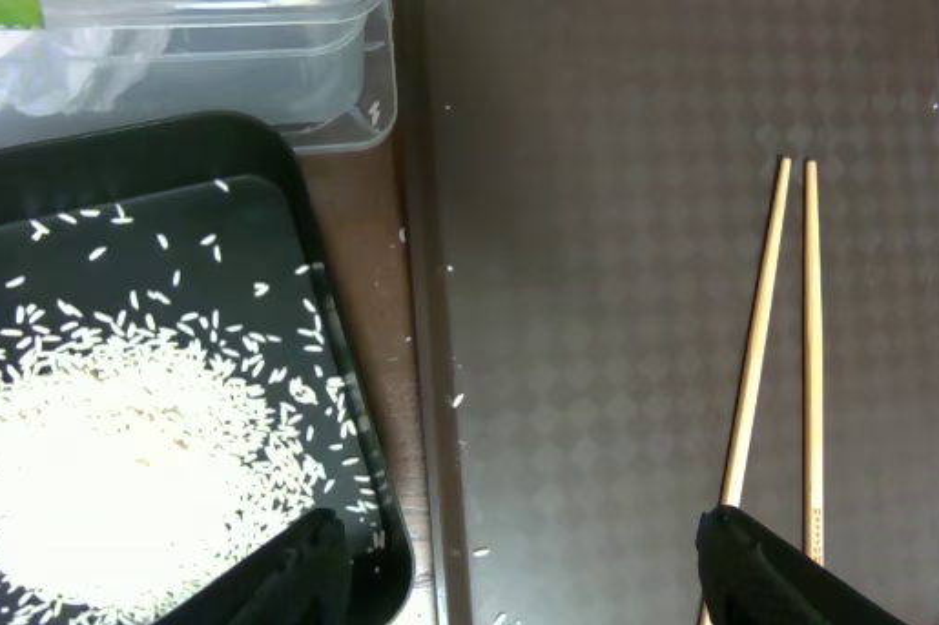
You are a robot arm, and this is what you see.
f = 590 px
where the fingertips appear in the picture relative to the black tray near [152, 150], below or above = below
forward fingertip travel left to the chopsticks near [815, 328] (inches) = 7.4
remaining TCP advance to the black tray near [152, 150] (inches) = 5.5
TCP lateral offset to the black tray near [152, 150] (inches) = 5.0 to the left
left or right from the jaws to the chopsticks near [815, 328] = right
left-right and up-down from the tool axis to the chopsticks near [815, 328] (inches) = 5.7 to the right; 2.1 down
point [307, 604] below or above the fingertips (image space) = below
